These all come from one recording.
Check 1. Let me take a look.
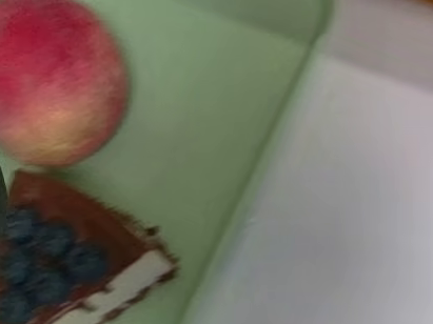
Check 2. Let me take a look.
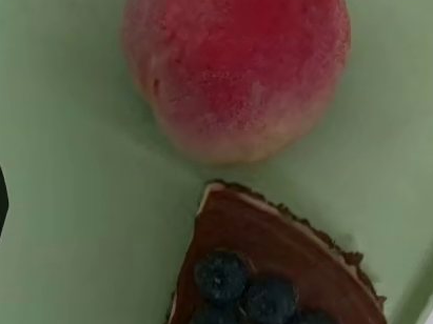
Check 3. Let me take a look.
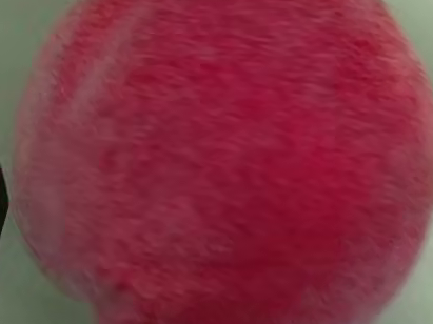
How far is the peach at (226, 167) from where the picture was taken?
0.081 metres
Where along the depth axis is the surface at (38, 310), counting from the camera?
0.155 metres
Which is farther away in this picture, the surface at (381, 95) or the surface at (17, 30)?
the surface at (17, 30)
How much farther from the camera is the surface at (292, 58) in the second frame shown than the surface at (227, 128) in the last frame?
0.106 metres
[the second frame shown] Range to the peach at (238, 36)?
0.180 metres
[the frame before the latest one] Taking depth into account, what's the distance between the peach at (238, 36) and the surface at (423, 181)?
0.106 metres
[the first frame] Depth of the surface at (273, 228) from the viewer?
0.307 metres
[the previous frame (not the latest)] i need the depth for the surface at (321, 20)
0.194 metres
